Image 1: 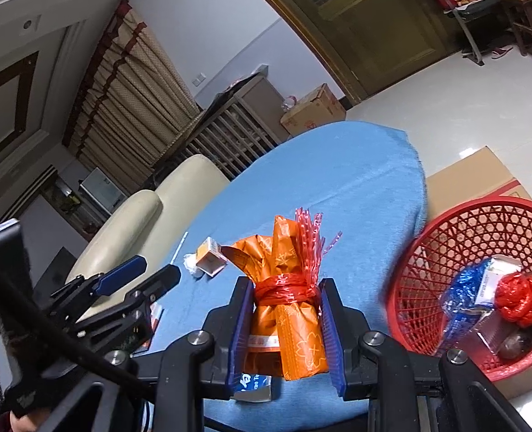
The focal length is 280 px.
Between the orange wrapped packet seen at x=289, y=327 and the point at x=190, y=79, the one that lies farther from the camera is the point at x=190, y=79.
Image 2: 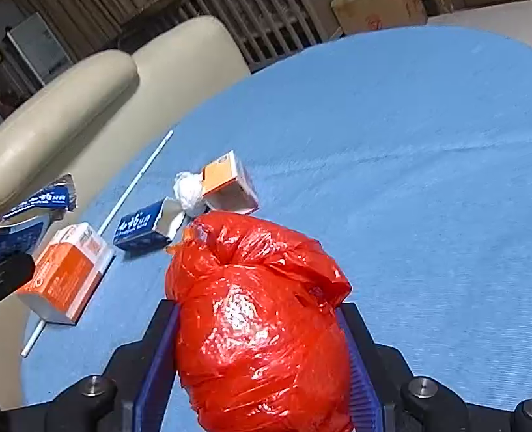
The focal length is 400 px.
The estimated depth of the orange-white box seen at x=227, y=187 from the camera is 45 centimeters.
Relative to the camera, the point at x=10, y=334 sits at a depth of 66 centimeters.
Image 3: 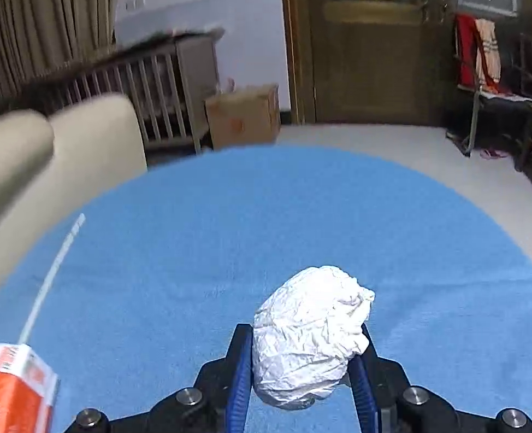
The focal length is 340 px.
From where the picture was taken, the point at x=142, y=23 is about 228 centimeters away.
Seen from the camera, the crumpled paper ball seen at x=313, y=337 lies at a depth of 10 centimeters.
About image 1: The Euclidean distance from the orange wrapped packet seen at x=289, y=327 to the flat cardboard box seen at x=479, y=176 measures 56 centimeters.
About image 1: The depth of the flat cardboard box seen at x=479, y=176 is 44 centimeters.
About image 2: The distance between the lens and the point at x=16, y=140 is 67 centimeters.
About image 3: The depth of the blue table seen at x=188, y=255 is 47 centimeters.
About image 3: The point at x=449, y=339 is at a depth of 29 centimeters.
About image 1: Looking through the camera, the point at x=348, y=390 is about 6 centimeters away.
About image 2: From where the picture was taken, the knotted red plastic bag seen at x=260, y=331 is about 9 centimeters away.
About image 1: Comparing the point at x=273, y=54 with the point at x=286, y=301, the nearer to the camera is the point at x=286, y=301.
